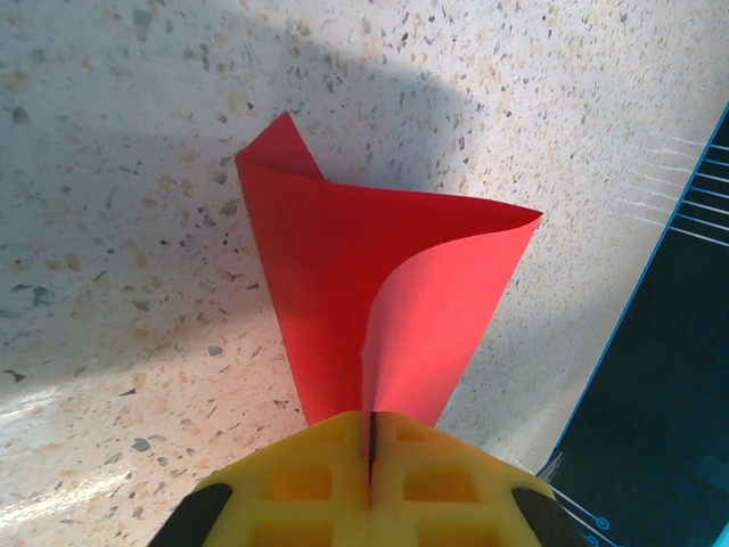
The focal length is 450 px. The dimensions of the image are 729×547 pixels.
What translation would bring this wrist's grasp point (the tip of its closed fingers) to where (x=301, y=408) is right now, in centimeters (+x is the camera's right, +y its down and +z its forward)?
(-2.1, 0.9, 4.7)

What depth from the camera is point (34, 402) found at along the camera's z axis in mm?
80

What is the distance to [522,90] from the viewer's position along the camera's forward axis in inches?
6.22

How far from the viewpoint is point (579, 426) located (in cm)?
66.5

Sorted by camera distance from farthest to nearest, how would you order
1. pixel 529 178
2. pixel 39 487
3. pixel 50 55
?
pixel 529 178
pixel 39 487
pixel 50 55

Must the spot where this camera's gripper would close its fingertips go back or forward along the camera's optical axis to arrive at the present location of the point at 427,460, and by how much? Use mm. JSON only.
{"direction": "back", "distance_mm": 23}

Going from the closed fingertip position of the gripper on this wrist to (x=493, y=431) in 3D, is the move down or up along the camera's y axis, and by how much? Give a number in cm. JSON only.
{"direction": "down", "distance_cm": 8.2}

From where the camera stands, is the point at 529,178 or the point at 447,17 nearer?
the point at 447,17

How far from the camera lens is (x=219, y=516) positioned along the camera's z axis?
0.184ft

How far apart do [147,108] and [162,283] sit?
0.109 feet

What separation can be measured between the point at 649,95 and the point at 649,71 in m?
0.02

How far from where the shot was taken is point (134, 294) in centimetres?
8.5

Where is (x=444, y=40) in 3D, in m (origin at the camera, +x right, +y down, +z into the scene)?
(0.022, -0.063, 0.119)

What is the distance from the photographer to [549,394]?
42.4cm

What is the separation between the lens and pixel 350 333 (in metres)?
0.09

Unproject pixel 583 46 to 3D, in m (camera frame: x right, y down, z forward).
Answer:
(0.089, -0.092, 0.178)

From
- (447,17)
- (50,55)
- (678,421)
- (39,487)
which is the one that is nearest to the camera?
(50,55)

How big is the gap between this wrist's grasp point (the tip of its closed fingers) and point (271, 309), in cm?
4.1

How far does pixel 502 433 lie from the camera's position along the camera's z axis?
34.9 centimetres

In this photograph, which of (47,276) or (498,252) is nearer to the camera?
(47,276)

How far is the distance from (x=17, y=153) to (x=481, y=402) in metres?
0.27

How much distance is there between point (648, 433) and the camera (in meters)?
0.61

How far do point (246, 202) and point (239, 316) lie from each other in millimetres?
29

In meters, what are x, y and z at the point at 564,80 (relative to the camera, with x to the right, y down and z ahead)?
(0.081, -0.078, 0.179)
